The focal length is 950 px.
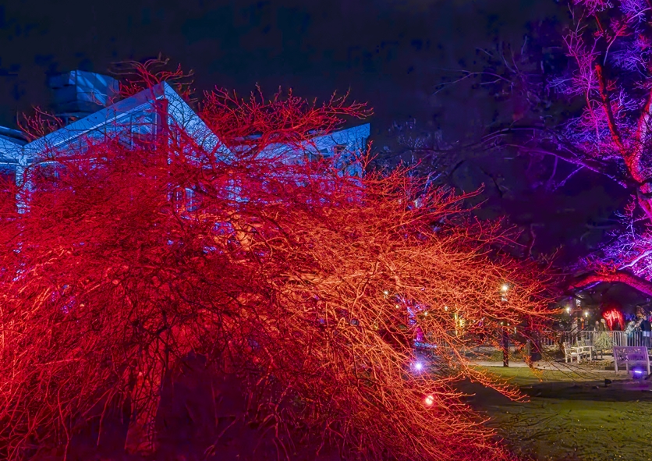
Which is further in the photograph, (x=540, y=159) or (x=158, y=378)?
(x=540, y=159)

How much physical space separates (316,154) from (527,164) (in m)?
14.1

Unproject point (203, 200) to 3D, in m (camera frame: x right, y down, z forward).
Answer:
(-1.13, -0.28, 8.84)

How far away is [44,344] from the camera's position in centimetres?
850

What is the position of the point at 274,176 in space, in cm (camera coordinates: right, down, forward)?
(-50, -52, 919)

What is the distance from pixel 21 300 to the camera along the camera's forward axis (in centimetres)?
860

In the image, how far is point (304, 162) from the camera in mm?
9342

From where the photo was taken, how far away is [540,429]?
13484 mm

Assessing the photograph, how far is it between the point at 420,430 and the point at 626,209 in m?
14.1

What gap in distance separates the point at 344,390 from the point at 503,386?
4647 mm

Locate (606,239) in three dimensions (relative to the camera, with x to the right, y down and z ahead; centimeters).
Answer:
(639, 21, 2159)

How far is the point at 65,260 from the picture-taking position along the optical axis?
8565mm

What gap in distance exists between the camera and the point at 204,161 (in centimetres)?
890

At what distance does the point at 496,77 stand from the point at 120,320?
15.0m

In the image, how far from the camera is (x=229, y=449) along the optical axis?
9462 millimetres

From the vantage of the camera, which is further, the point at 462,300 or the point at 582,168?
the point at 582,168

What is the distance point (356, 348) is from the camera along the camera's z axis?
28.5ft

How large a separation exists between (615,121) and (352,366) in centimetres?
1399

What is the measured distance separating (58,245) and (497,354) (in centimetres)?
2599

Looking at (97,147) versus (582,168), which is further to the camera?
(582,168)

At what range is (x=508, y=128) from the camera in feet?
70.3
